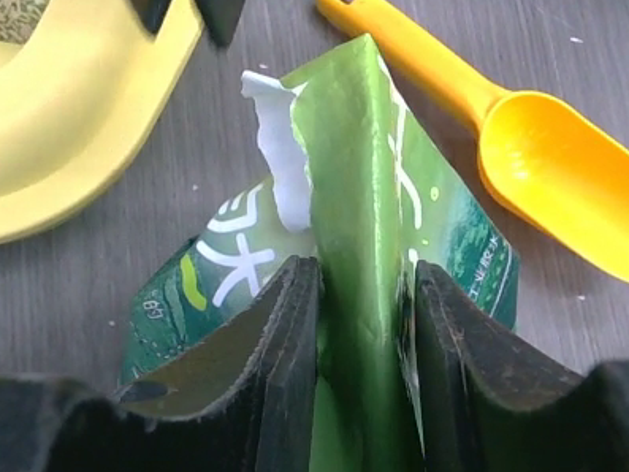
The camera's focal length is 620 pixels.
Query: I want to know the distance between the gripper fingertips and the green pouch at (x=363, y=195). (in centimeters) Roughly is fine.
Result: 3 cm.
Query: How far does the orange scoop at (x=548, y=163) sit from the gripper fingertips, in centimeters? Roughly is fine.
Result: 20 cm.
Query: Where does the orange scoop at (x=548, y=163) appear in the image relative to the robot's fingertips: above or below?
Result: Above.
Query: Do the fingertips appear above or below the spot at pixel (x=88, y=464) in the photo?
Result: Above.
